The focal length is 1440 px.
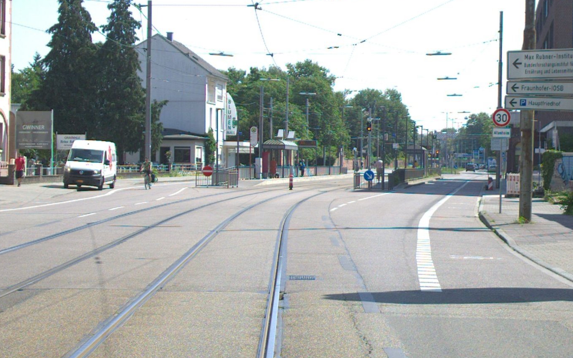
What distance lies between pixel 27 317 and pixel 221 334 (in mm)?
2104

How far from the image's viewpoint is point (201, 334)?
12411 millimetres

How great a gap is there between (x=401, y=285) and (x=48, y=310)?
500cm

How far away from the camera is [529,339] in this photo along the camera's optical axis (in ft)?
41.2

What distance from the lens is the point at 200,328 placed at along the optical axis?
12.8 metres

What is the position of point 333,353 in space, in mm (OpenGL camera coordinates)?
(372, -1355, -11229)

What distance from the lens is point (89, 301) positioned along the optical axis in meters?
14.9

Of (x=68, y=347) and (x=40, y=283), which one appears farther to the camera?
(x=40, y=283)

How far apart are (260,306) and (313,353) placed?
3676mm

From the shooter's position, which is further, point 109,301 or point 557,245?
point 557,245

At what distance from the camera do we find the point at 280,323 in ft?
44.6

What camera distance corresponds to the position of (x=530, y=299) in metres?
16.1

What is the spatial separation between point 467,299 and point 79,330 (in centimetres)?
513

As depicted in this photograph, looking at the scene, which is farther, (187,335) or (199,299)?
(199,299)

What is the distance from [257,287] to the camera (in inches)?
676

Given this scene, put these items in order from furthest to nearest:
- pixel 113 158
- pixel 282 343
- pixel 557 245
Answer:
pixel 113 158
pixel 557 245
pixel 282 343

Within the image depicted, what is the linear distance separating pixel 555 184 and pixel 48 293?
53.0m

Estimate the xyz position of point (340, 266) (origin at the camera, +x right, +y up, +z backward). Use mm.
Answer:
(771, -1249, -20550)

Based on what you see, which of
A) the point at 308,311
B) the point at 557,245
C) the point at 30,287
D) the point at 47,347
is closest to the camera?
the point at 47,347

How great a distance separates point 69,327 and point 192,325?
1.13 m

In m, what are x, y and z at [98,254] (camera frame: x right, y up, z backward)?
(-2.93, -1.18, -22.52)

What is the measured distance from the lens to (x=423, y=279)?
1855 centimetres

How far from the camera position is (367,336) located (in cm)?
1244
